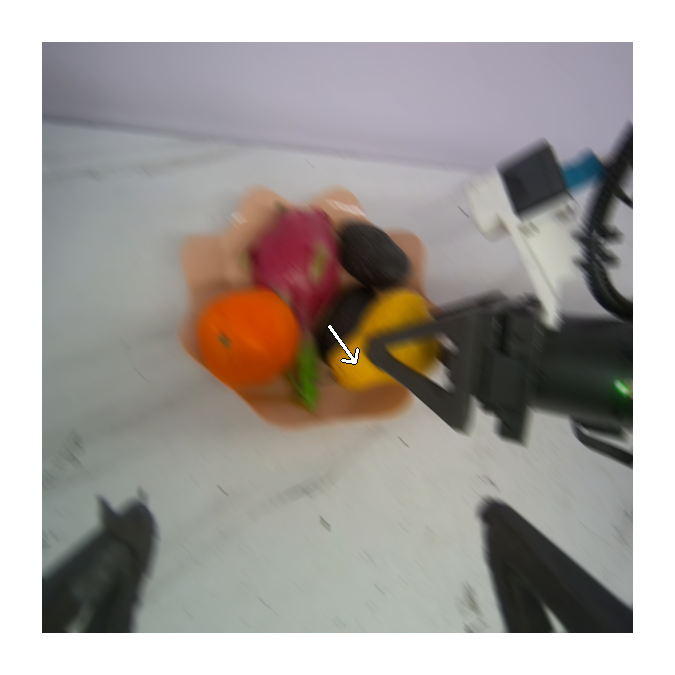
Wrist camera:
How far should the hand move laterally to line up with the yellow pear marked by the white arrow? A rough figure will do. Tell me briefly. Best guess: 23 mm right.
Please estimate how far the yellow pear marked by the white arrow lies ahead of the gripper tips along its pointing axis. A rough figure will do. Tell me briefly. 139 mm or so.
